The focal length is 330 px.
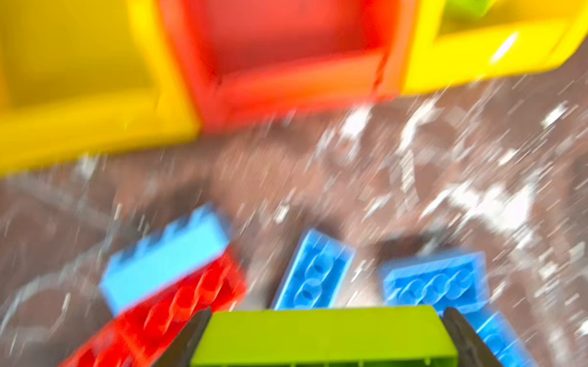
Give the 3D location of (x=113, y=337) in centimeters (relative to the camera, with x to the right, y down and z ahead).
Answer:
(-10.0, 7.9, 20.8)

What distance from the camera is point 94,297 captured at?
0.226 m

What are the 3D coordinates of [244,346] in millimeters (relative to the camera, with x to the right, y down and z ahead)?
(-10, 33, 77)

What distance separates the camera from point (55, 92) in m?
0.211

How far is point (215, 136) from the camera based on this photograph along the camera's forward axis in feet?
0.723

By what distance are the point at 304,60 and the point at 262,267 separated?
0.133 metres

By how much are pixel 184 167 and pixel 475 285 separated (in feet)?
0.673

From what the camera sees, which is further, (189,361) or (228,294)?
(228,294)

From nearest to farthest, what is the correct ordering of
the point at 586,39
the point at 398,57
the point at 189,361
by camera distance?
the point at 189,361
the point at 398,57
the point at 586,39

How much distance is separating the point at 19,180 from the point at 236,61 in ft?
0.481

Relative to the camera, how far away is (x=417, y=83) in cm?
18.7

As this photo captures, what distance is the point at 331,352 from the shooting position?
76 mm

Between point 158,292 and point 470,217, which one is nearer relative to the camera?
point 158,292

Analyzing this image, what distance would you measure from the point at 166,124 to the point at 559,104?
0.280m

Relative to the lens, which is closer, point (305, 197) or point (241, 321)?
point (241, 321)

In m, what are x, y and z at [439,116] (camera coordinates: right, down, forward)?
(0.107, -0.046, 0.226)

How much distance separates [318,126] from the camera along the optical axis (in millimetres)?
223

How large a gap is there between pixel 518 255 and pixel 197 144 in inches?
9.62

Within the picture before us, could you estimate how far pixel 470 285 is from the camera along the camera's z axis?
8.45 inches

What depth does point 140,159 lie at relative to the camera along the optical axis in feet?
0.721

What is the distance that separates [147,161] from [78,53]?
7.4cm

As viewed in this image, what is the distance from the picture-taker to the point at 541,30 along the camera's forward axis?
17.8 centimetres

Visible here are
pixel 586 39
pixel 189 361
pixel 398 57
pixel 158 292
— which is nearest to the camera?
pixel 189 361
